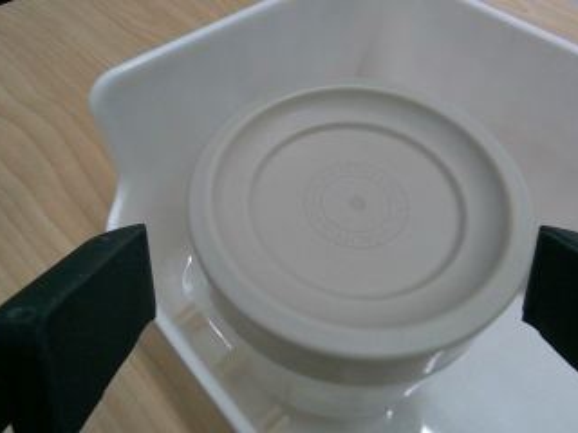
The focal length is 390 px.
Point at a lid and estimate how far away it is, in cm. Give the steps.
Location: (360, 217)
Edge pixels: (190, 220), (530, 220)
Apparent size = 530 - 190 = 340 px
Physical size ≈ 7.5 cm
Depth = focal length * physical size / apparent size = 390 * 7.5 / 340 = 8.6 cm
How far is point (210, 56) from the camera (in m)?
0.134
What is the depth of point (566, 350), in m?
0.080
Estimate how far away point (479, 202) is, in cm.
9.3
